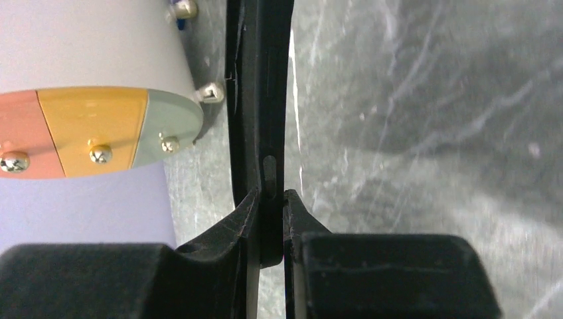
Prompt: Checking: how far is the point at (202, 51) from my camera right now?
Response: It's 0.384m away.

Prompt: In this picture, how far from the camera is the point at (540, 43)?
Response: The camera is 0.116m from the point at (540, 43).

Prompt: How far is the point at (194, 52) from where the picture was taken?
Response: Close to 0.407m.

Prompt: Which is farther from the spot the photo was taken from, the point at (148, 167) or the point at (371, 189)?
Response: The point at (148, 167) sits farther back.

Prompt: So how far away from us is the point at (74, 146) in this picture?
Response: Around 0.306m.

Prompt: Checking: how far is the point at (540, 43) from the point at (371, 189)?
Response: About 0.115m apart.

